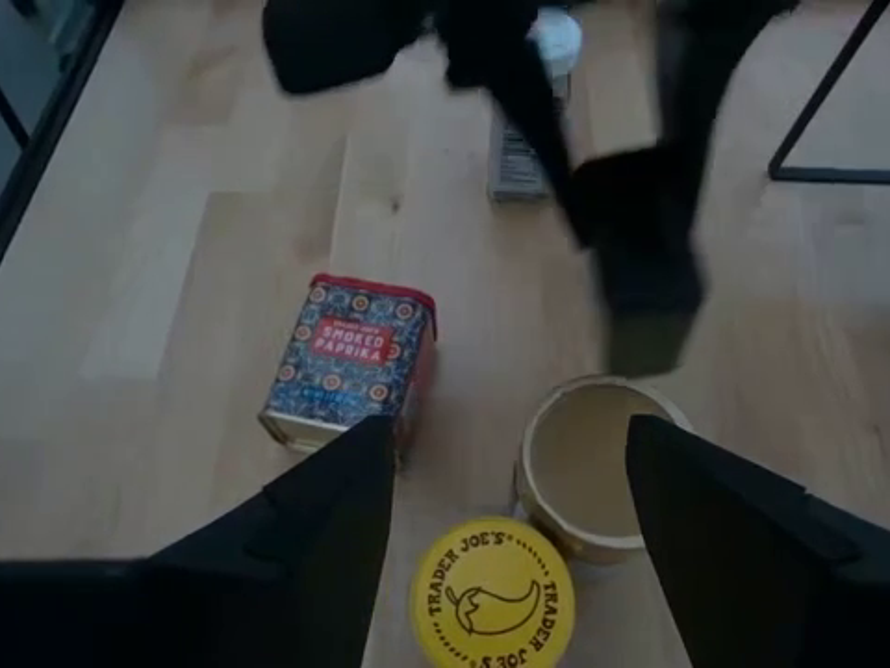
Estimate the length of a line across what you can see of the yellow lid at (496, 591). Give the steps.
Real span ≈ 4.7 cm
Opposite edges: (410, 591), (573, 591)
Span in the image = 573 - 410 = 163 px
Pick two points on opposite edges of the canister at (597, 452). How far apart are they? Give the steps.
Real span ≈ 6.0 cm
Opposite edges: (561, 551), (624, 379)
Span in the image = sqrt((624 - 561)^2 + (551 - 379)^2) = 183 px
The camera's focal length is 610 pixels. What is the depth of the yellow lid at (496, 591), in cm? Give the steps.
Depth = focal length * real span / span in the image = 610 * 4.7 / 163 = 17.6 cm
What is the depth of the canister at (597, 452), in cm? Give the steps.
Depth = focal length * real span / span in the image = 610 * 6.0 / 183 = 20.0 cm
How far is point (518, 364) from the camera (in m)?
0.333
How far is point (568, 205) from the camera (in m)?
0.199
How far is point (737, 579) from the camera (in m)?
0.072
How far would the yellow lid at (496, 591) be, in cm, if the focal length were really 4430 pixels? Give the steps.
Depth = focal length * real span / span in the image = 4430 * 4.7 / 163 = 127.7 cm
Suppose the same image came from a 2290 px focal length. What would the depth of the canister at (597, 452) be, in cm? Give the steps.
Depth = focal length * real span / span in the image = 2290 * 6.0 / 183 = 75.1 cm
